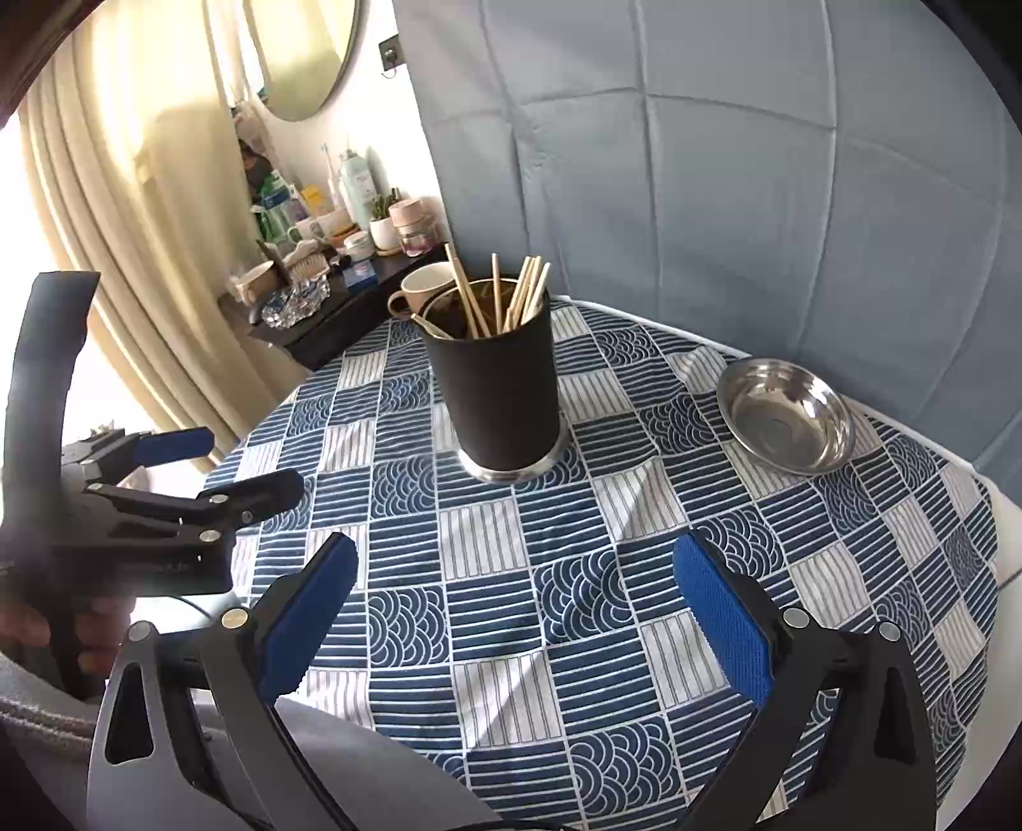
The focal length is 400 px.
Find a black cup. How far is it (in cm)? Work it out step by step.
Location: (498, 385)
Edges: (439, 384), (555, 373)
Size in the image = √((555 - 439)² + (384 - 373)²) = 117 px
Real size ≈ 9.6 cm
Distance from the camera = focal length · real size / size in the image = 400 · 9.6 / 117 = 32.8 cm
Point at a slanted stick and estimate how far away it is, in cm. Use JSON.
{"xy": [498, 318], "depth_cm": 34.0}
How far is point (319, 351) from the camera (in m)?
0.56
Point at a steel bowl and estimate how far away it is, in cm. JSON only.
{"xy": [785, 417], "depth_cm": 36.8}
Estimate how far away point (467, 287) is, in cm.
33.4
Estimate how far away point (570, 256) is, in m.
0.53
